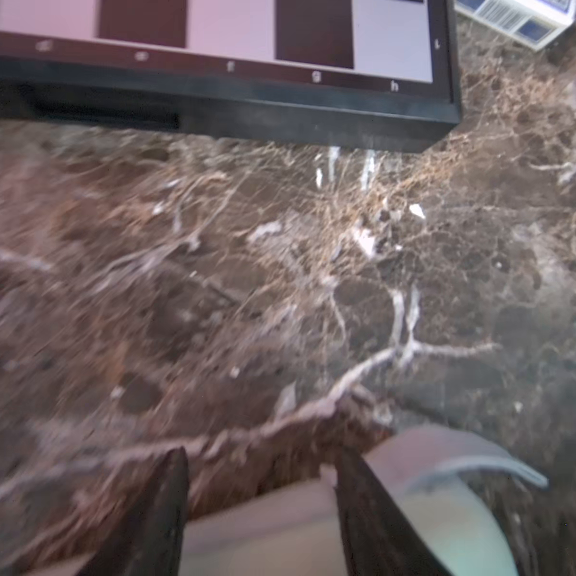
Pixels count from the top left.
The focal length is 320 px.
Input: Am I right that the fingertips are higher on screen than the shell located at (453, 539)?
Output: yes
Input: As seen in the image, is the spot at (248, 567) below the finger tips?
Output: yes
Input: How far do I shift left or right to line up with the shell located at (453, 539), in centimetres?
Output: right 6.6 centimetres
